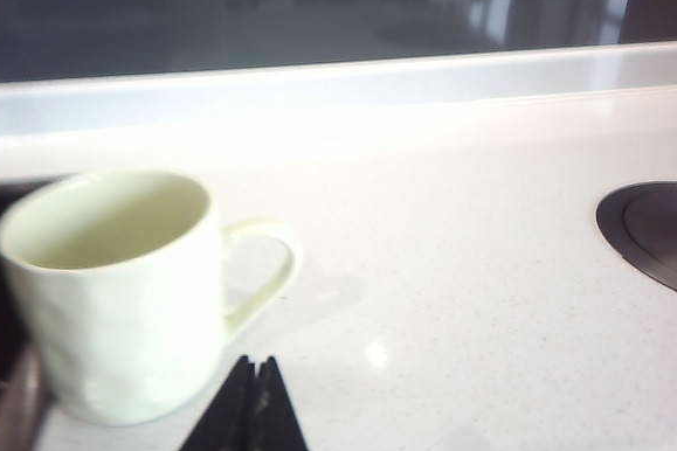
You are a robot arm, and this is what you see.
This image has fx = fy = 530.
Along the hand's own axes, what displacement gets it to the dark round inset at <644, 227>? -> Go 24.1 cm right, 14.9 cm down and 24.5 cm forward.
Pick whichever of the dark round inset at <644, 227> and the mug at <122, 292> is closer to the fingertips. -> It's the mug that's closer.
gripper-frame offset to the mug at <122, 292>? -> The hand-frame displacement from the fingertips to the mug at <122, 292> is 6.6 cm left, 6.8 cm down and 9.0 cm forward.
